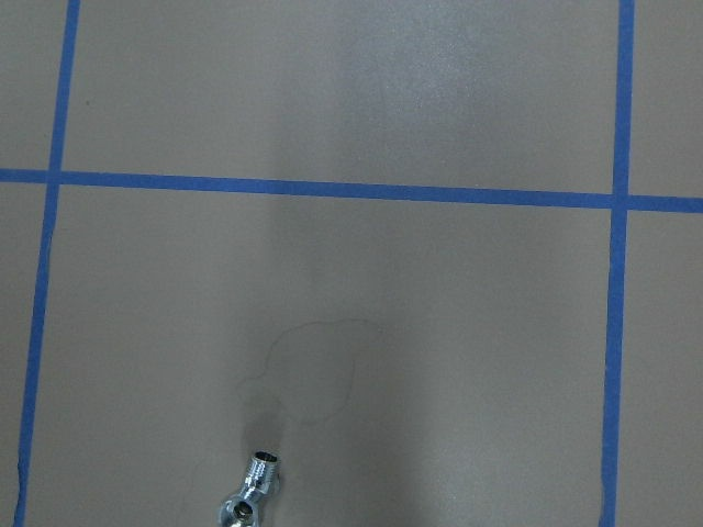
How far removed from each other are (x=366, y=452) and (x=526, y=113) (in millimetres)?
254

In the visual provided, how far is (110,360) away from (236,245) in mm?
124

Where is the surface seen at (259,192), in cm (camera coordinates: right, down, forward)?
(-6.5, -4.9, 36.0)

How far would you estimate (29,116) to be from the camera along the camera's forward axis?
38.1cm

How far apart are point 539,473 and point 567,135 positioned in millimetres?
224

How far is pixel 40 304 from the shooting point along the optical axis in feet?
1.22

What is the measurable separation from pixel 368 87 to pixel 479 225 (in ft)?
0.41

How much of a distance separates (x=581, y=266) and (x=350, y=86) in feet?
0.66

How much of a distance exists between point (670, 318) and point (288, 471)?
272 millimetres

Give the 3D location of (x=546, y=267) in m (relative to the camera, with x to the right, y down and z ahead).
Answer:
(0.129, 0.004, 0.337)

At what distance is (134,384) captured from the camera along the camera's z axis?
361 mm

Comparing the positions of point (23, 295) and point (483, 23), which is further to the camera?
point (23, 295)

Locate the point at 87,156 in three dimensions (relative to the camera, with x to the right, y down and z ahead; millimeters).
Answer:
(-196, -78, 374)

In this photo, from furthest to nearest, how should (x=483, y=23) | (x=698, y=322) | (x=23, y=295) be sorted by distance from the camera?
(x=23, y=295) > (x=483, y=23) > (x=698, y=322)

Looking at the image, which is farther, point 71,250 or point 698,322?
point 71,250

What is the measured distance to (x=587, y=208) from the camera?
336 mm

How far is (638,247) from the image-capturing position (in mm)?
331

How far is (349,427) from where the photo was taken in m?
0.34

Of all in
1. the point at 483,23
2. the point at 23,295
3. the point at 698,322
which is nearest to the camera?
the point at 698,322

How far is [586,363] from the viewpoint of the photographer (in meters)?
0.33

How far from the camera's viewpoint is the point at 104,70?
0.38 m

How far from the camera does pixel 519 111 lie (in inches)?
13.55

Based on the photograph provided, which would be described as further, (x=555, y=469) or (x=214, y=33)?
(x=214, y=33)
